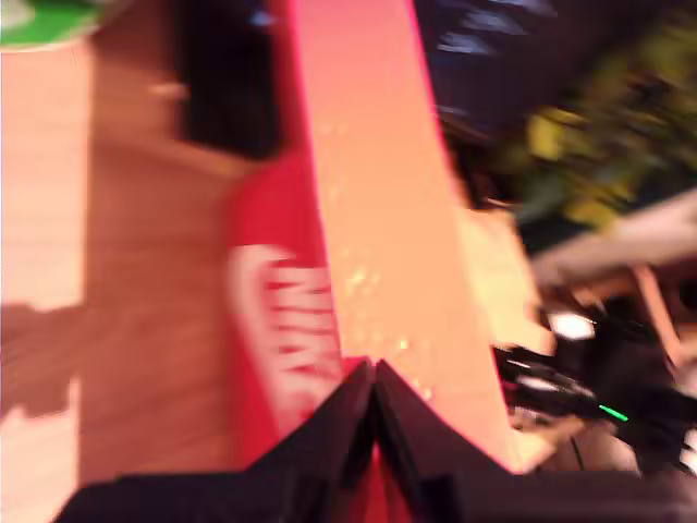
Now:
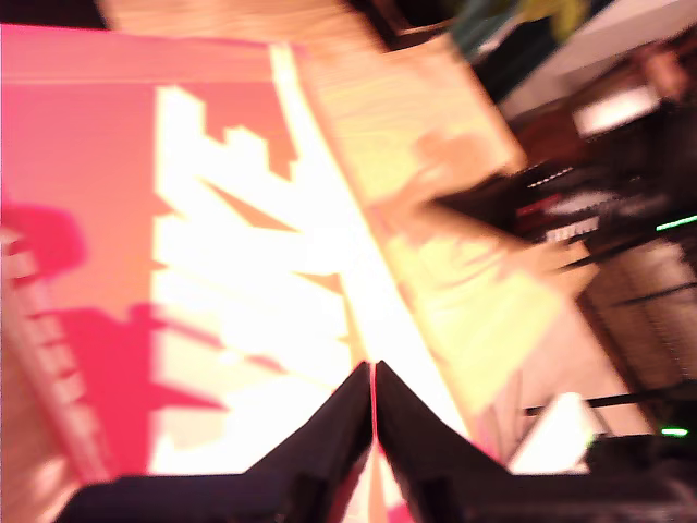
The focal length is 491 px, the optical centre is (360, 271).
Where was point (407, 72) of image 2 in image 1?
[480, 228]
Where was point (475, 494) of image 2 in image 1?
on the gripper
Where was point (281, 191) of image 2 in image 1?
hidden
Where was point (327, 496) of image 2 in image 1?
on the gripper
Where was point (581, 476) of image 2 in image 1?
on the gripper
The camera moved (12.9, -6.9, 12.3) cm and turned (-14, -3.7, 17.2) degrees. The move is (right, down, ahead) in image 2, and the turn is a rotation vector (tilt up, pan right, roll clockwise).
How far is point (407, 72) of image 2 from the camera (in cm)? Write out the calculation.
Same point in image 1: (480, 228)
Lens distortion: small
Corrected for the turn = (480, 228) rotated by (14, 3.7, -17.2) degrees = (484, 59)
Shift in x = 484 - 407 = 77 px
Pixels from centre = 484 - 360 = 124 px
Depth = (focal length × move right - pixels from centre × move ahead) / shift = (491 × 12.9 - 124 × 12.3) / 77 = (6333.9 - 1525.2) / 77 = 4808.7 / 77 = 62.5 cm
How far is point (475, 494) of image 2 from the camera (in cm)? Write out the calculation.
Same point in image 1: it moves with the camera, so can't triangulate
Depth ≈ 5.4 cm
